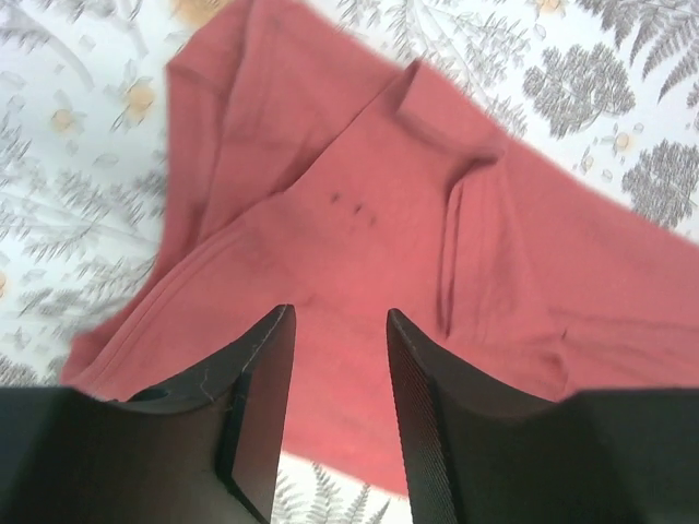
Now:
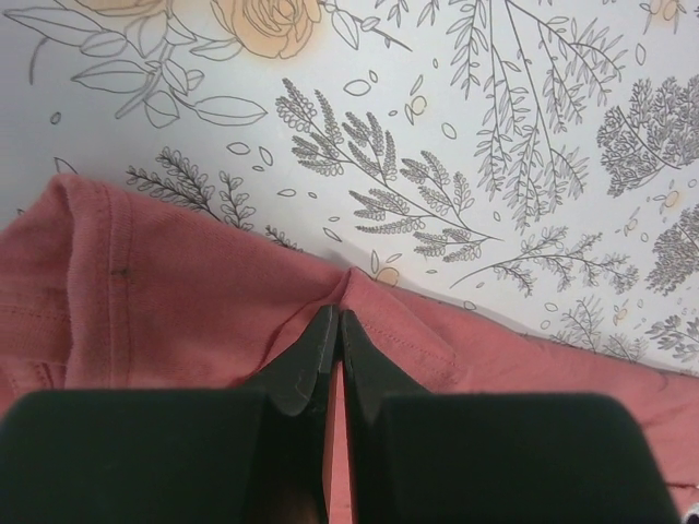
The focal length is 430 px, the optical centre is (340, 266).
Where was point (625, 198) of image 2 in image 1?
[570, 138]
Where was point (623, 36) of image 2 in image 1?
[520, 21]
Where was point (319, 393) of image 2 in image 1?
on the gripper
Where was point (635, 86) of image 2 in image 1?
[544, 53]
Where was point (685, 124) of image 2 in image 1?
[605, 79]
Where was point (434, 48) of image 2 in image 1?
[382, 37]
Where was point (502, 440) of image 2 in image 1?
on the gripper
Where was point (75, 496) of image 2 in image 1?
on the gripper
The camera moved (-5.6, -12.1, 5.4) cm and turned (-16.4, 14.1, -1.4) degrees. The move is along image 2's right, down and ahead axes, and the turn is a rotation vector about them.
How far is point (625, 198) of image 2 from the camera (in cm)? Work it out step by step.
In image 1: (570, 138)
Lens distortion: small
Corrected for the turn = (570, 138) rotated by (16.4, -14.1, 1.4) degrees = (472, 14)
Shift in y = 14 − 198 = -184 px
Pixels from centre = 14 − 266 = -252 px
Depth = (focal length × move down − pixels from centre × move ahead) ÷ shift = (430 × (-12.1) − (-252) × 5.4) ÷ (-184) = (-5203 − (-1360.8)) ÷ (-184) = -3842.2 ÷ (-184) = 20.9 cm
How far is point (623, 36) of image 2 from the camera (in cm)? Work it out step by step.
In image 1: (520, 21)
Lens distortion: small
Corrected for the turn = (520, 21) rotated by (16.4, -14.1, 1.4) degrees = (440, -144)
Shift in x = 440 − 623 = -183 px
Pixels from centre = 440 − 340 = 100 px
Depth = (focal length × move right − pixels from centre × move ahead) ÷ shift = (430 × (-5.6) − 100 × 5.4) ÷ (-183) = (-2408 − 540) ÷ (-183) = -2948 ÷ (-183) = 16.1 cm
